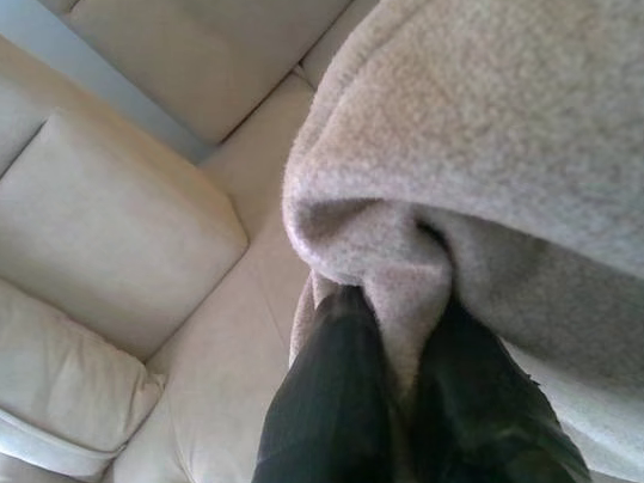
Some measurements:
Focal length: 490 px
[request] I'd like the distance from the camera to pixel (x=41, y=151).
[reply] ~82.6cm
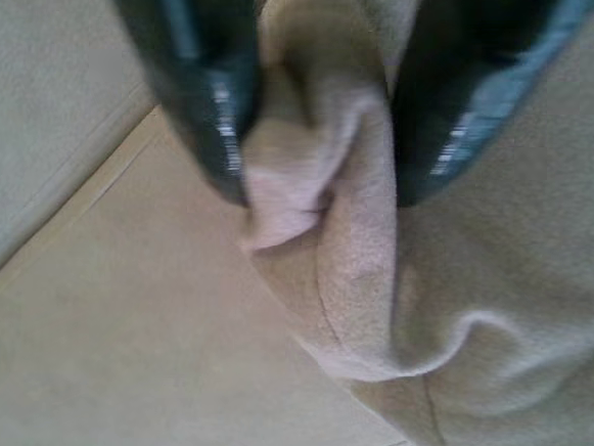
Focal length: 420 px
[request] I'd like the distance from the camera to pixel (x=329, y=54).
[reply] ~7.1cm
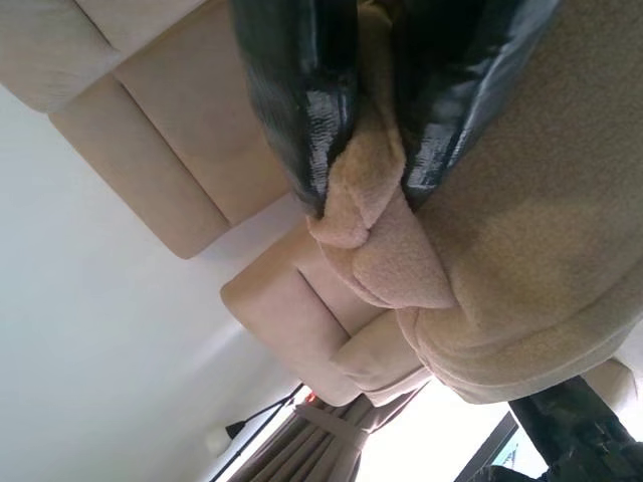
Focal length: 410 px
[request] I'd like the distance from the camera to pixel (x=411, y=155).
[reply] ~6.9cm
